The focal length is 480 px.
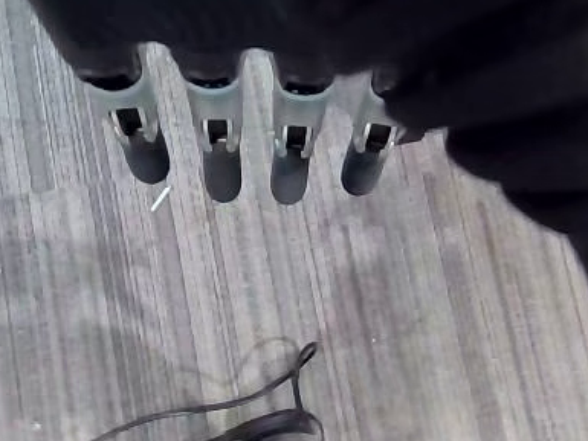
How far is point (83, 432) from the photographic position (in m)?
0.522

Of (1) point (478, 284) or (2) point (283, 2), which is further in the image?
(1) point (478, 284)

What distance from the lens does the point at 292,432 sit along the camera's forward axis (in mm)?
551

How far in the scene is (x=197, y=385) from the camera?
561 mm

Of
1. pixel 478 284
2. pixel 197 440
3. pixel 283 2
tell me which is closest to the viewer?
pixel 283 2

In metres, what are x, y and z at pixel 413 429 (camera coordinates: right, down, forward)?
(0.147, 0.258, 0.572)

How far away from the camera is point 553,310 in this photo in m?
0.668

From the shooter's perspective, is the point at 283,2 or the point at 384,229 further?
the point at 384,229

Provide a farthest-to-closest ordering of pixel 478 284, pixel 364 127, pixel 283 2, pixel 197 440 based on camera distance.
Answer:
pixel 478 284 > pixel 197 440 > pixel 364 127 > pixel 283 2

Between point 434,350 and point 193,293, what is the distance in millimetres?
323

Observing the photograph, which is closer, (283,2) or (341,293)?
(283,2)

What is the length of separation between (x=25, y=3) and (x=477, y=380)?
0.827 metres

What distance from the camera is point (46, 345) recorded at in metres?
0.558

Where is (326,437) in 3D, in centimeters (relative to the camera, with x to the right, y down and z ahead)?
(4.0, 26.4, 55.4)

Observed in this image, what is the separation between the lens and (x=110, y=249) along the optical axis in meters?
0.621

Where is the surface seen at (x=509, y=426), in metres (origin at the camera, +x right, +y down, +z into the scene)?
(0.268, 0.258, 0.591)

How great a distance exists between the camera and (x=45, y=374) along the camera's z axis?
54.4 cm

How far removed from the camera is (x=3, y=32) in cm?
70.8

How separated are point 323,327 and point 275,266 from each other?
0.341 ft

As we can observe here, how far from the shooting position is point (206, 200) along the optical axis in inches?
26.45

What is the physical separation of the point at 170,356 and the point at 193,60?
1.723 feet

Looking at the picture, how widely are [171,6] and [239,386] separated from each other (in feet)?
1.792
